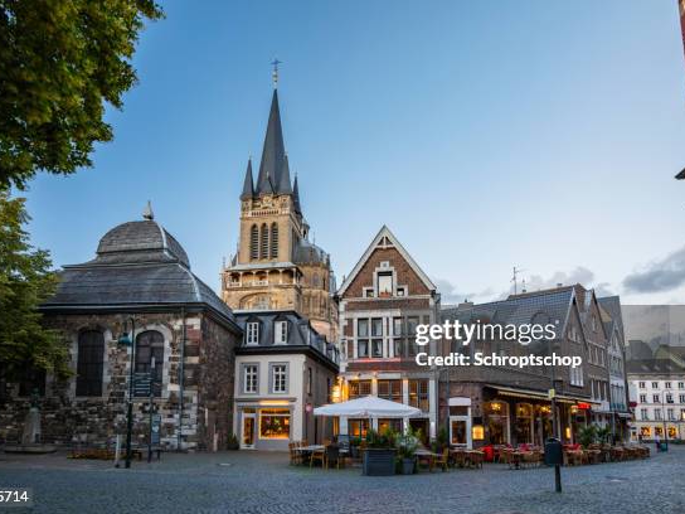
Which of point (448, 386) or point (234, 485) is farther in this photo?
point (448, 386)

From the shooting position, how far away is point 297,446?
26.0 metres

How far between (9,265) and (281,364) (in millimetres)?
15139

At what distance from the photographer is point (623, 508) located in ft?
40.9

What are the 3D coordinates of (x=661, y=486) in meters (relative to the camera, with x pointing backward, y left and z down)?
(-17.01, -7.88, 5.68)

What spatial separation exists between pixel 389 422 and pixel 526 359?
14353 mm

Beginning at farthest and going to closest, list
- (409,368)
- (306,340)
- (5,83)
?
1. (306,340)
2. (409,368)
3. (5,83)

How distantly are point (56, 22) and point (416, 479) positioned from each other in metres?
15.1

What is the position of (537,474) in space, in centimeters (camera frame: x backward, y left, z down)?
(-2151, -609, 680)

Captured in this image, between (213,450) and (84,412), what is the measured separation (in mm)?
6375

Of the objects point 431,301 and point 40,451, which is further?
point 431,301

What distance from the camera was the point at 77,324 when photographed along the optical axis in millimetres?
33350

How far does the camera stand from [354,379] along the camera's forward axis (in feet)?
109

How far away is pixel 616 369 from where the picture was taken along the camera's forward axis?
56412mm

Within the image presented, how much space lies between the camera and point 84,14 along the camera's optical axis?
953cm

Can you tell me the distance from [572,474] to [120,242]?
2835cm

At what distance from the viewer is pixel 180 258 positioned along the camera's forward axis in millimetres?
42027

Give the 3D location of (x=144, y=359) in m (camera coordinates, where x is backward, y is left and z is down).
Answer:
(-32.35, 9.43, 4.88)

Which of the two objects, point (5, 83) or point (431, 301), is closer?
point (5, 83)

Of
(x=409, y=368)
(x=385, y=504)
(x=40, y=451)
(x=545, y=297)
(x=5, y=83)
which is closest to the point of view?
(x=5, y=83)

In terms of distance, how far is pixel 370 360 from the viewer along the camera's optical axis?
33.0m

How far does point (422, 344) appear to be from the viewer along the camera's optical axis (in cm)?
3225

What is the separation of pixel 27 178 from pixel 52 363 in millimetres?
21285
